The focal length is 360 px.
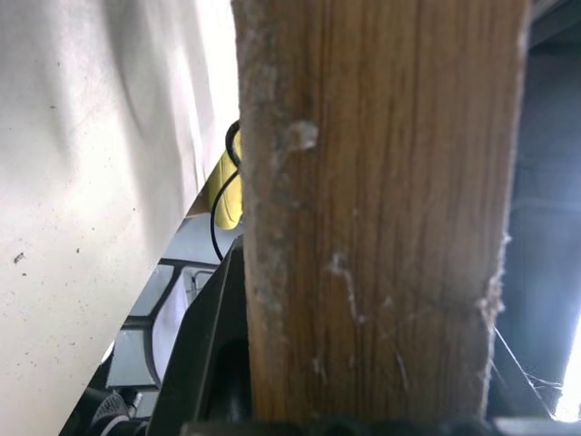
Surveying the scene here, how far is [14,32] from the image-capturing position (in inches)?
5.53

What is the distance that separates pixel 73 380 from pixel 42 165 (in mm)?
107

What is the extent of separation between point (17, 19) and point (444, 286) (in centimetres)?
18.3

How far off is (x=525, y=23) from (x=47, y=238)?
7.23 inches

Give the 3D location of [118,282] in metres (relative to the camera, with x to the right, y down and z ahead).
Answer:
(-0.105, 0.039, 0.217)

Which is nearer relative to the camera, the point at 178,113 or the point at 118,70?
the point at 118,70

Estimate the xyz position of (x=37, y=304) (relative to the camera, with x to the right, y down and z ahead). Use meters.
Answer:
(-0.111, 0.038, 0.155)

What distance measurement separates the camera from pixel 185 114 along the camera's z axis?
1.068ft

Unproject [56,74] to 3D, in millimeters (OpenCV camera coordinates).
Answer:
(-108, -67, 163)

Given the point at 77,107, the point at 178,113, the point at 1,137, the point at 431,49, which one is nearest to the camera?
the point at 431,49

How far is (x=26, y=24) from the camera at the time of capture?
0.480 ft

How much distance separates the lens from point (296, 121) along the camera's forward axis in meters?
0.049

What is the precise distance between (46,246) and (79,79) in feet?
0.280

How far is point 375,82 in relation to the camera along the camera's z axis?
47mm

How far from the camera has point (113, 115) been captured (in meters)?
0.209

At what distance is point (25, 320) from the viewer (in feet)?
0.488

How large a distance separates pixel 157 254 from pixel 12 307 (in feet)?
0.421

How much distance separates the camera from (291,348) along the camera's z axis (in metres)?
0.056

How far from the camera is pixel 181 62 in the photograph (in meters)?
0.313

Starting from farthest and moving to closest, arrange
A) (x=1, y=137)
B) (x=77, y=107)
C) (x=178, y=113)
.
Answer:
(x=178, y=113)
(x=77, y=107)
(x=1, y=137)
